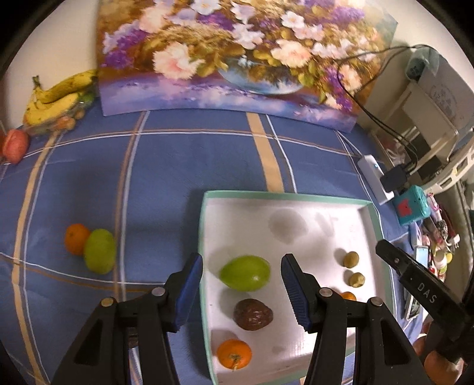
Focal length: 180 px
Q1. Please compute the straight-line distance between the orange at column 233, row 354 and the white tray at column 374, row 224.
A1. Around 29.5 cm.

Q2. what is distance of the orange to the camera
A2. About 13.2 cm.

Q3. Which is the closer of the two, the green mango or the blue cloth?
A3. The green mango.

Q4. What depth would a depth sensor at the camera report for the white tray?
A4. The camera is 25.7 cm from the white tray.

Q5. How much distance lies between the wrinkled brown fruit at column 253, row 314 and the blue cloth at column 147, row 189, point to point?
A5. Around 18.9 cm.

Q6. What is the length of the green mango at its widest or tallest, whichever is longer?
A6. 5.2 cm end to end.

